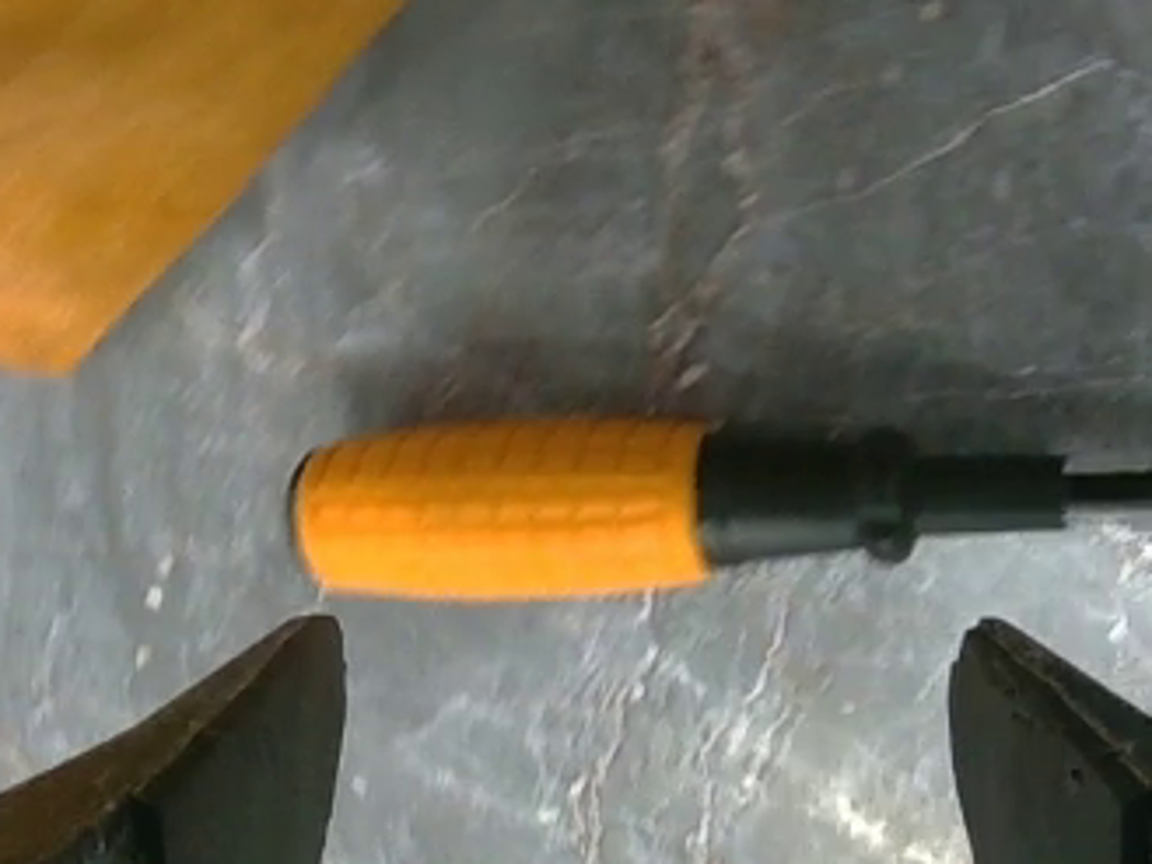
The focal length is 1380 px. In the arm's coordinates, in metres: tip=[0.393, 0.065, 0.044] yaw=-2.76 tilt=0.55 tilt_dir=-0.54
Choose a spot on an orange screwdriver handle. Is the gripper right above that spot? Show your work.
Orange screwdriver handle: pixel (502, 508)
Where the gripper would land: (694, 581)
Gap right in the image ≈ -0.023 m
Gap up in the image ≈ 0.007 m
Image right, in the arm's axes = (cos(yaw), sin(yaw)) = (cos(-2.76), sin(-2.76)) = (-0.928, -0.372)
Image up, in the arm's axes = (-sin(yaw), cos(yaw)) = (0.372, -0.928)
Move = gap right × image right + gap up × image up = -0.023 × (-0.928, -0.372) + 0.007 × (0.372, -0.928) = (0.024, 0.002) m
Target = tip + move = (0.393, 0.065) + (0.024, 0.002) = (0.417, 0.067) m
Length of the move = √(0.024² + 0.002²) = 0.024 m
Lined up (within 0.02 m)? 0.024 ≥ 0.02, so no
